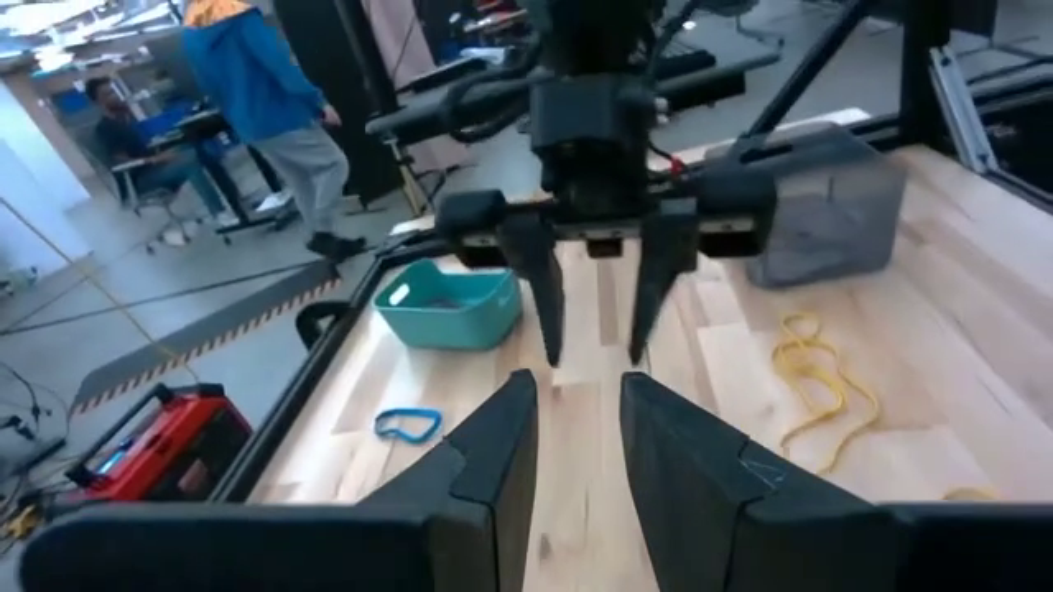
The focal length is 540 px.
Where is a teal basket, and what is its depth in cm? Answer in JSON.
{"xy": [448, 311], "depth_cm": 51.4}
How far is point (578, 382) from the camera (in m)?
0.46
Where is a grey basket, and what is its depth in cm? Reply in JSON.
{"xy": [864, 196], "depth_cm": 43.0}
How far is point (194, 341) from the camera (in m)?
3.00
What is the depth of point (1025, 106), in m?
0.61
